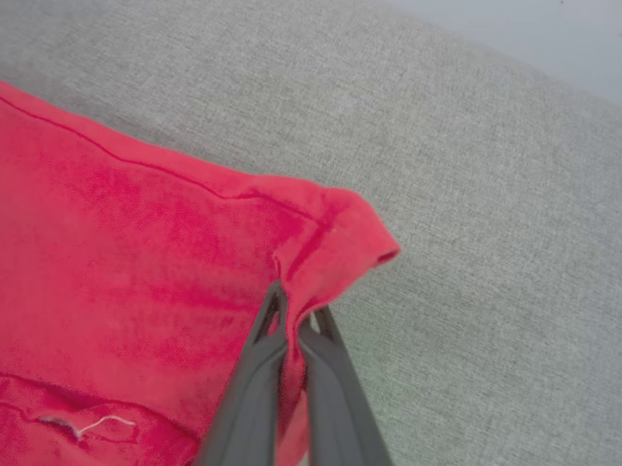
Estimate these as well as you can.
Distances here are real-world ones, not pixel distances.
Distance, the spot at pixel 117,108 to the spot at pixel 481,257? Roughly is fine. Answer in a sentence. The vector from the spot at pixel 117,108 to the spot at pixel 481,257 has a length of 21 cm.
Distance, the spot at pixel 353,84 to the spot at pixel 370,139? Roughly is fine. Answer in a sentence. The vector from the spot at pixel 353,84 to the spot at pixel 370,139 has a length of 4 cm.
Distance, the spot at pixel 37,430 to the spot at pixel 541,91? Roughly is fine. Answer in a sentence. The vector from the spot at pixel 37,430 to the spot at pixel 541,91 has a length of 33 cm.
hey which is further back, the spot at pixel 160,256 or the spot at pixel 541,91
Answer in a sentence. For the spot at pixel 160,256 versus the spot at pixel 541,91, the deeper object is the spot at pixel 541,91.
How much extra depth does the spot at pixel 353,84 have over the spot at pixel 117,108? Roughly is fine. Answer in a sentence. Along the optical axis, the spot at pixel 353,84 is offset behind the spot at pixel 117,108 by 3 cm.
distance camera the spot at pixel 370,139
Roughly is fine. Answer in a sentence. The image puts the spot at pixel 370,139 at a depth of 20 cm.
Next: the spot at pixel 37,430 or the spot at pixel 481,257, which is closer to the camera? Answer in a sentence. When the spot at pixel 37,430 and the spot at pixel 481,257 are compared by distance to the camera, the closer is the spot at pixel 37,430.
